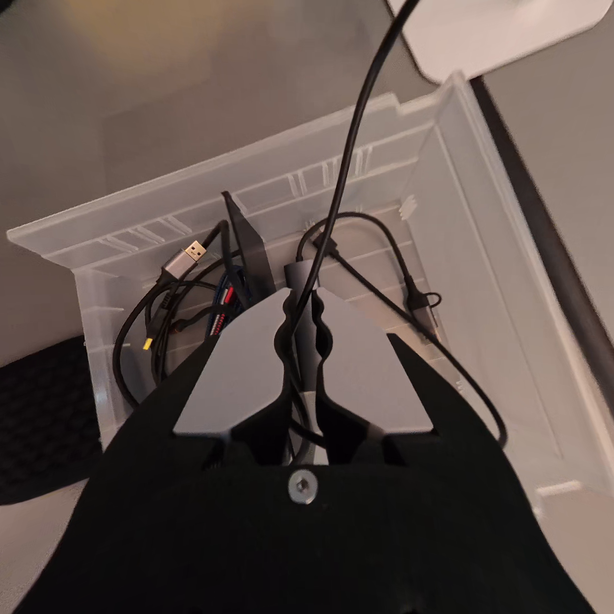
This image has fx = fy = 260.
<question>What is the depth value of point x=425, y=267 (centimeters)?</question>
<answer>22.2cm</answer>
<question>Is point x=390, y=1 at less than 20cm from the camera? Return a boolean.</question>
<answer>false</answer>
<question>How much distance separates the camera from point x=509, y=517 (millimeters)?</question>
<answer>49mm</answer>
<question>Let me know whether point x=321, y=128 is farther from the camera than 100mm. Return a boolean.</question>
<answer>true</answer>
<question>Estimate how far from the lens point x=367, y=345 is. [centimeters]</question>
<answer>9.1cm</answer>
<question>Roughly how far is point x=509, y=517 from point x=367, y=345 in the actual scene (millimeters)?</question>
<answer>52mm</answer>
